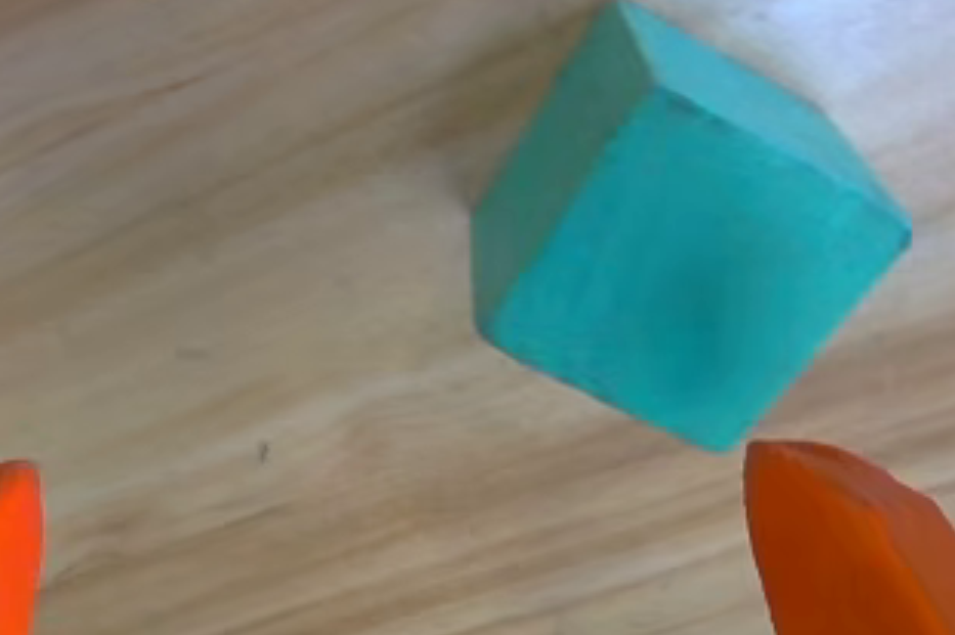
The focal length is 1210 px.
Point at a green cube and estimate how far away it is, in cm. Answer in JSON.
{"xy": [683, 228], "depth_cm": 14.9}
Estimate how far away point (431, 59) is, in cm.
18.1
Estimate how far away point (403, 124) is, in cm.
18.7
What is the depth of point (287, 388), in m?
0.215
